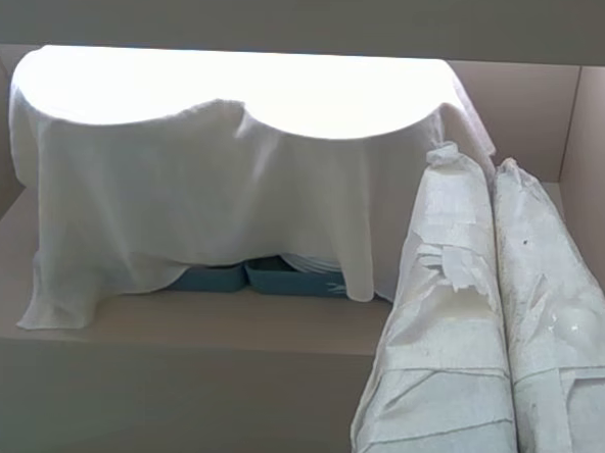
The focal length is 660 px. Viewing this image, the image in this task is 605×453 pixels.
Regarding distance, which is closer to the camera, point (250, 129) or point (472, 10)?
point (472, 10)

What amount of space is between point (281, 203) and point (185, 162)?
0.12 meters

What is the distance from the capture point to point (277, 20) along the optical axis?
53.5cm

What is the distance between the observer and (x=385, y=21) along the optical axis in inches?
20.38

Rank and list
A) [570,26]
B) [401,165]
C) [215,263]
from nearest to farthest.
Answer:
[570,26], [401,165], [215,263]

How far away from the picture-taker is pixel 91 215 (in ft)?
2.79

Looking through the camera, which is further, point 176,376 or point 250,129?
point 176,376

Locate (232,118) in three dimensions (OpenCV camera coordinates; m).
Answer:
(-0.074, -0.122, 0.774)

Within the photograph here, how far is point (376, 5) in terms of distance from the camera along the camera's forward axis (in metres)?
0.51

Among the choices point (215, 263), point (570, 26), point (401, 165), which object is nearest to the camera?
point (570, 26)

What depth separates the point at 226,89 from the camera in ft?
2.57

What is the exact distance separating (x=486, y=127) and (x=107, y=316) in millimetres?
595

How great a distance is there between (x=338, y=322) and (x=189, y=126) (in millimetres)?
300

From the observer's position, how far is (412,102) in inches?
29.31

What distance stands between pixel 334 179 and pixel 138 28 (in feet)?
0.85

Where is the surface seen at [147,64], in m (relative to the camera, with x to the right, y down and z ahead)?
(-0.178, -0.194, 0.840)

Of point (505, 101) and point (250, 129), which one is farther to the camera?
point (505, 101)

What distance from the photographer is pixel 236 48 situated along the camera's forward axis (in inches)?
22.23

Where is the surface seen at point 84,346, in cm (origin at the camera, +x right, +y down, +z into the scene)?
(-26.4, 15.0, 89.0)

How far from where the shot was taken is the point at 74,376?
0.94 meters

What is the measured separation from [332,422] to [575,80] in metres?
0.60

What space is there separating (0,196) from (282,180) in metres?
0.52

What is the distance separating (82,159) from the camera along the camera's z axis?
2.662 ft
